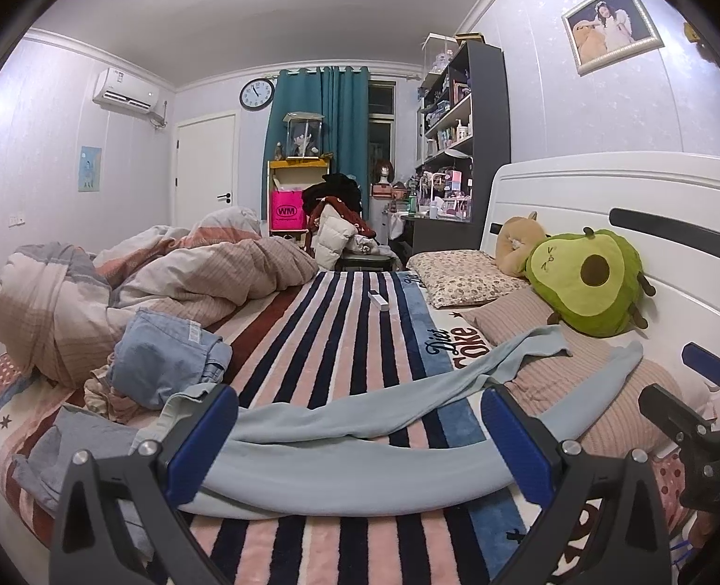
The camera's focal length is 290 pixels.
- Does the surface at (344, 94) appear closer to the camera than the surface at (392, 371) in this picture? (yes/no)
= No
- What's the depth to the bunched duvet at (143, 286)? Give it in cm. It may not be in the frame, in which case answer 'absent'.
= 59.5
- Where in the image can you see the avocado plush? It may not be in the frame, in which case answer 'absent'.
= (583, 281)
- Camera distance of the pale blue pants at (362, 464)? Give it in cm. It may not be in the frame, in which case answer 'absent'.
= 34.1
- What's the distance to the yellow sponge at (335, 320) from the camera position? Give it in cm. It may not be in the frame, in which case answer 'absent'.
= absent
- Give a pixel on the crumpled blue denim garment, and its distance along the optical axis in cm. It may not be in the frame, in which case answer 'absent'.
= (160, 356), 40.9 centimetres
